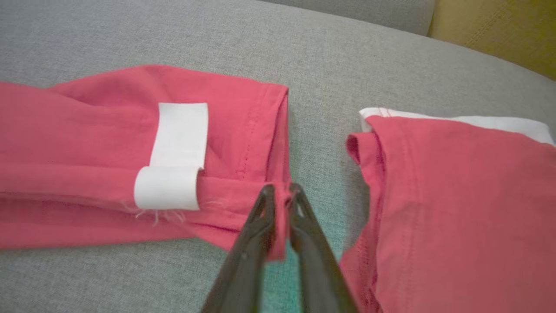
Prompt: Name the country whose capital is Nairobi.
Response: Nairobi is the capital of Kenya.

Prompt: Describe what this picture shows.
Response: Two pieces of red fabric, one with a white patch on it and the other with white material showing at its edge, lie on a grey fabric surface, with dark gripper fingers at the bottom of the view.

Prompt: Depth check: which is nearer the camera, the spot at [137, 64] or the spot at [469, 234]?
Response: the spot at [469, 234]

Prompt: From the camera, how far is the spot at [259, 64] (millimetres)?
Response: 171 millimetres

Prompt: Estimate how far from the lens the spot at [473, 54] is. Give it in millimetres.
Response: 221 millimetres

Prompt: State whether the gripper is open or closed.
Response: Closed or nearly closed

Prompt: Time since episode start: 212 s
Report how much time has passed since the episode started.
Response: 212 s

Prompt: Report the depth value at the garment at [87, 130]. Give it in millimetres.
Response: 115 millimetres

